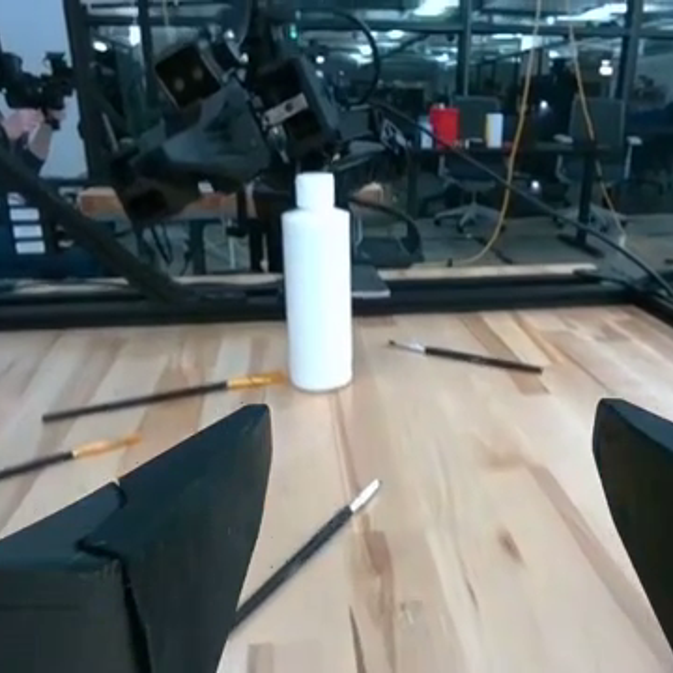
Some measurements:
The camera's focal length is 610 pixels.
The real width of the bottle seen at (x=315, y=225) is roughly 1.9 inches.
The camera is separated from the bottle seen at (x=315, y=225) by 16.9 inches.
At full length, the bottle seen at (x=315, y=225) measures close to 6.4 inches.
